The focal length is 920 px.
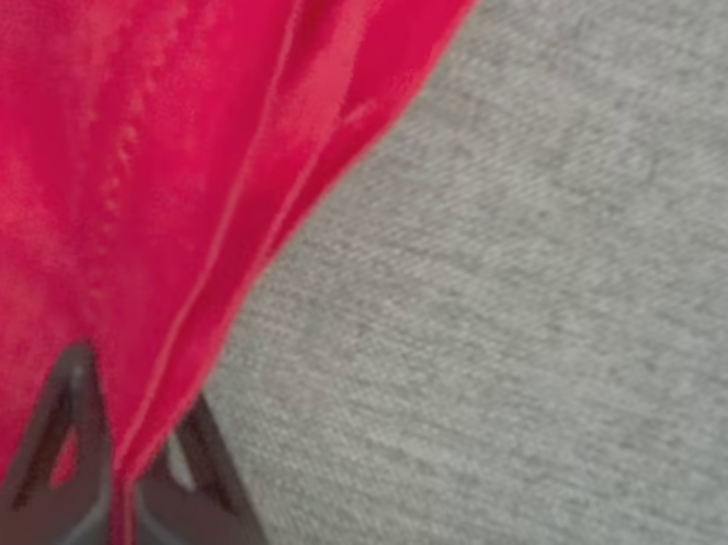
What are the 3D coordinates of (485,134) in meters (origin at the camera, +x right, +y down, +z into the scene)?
(0.013, -0.016, 0.117)

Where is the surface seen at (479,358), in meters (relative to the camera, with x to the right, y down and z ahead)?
(0.013, 0.010, 0.118)

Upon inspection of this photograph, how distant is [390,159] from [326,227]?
0.011 meters

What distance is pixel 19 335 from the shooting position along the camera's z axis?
102 mm

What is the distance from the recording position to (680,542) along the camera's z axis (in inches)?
4.86

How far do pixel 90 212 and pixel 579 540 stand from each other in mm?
71

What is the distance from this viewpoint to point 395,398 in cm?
11.7

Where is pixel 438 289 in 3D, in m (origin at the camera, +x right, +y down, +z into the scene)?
(0.008, 0.002, 0.117)

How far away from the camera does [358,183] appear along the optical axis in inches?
4.52

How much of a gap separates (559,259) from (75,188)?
5.8cm

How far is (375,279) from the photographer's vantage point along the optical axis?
0.116 metres

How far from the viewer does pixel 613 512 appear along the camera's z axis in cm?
12.2

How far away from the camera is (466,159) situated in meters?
0.117

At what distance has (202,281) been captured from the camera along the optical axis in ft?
0.335

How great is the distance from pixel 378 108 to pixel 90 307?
41 mm

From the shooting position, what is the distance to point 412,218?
0.116 m
